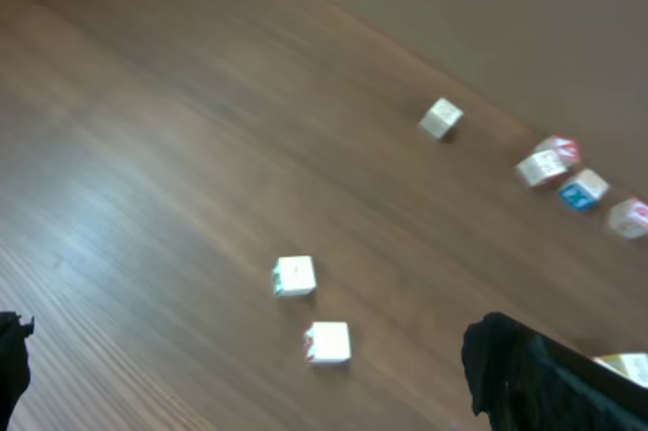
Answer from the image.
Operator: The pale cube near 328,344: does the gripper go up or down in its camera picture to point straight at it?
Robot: down
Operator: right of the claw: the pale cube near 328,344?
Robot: Yes.
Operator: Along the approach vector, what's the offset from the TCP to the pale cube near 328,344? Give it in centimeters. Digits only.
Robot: 22.0
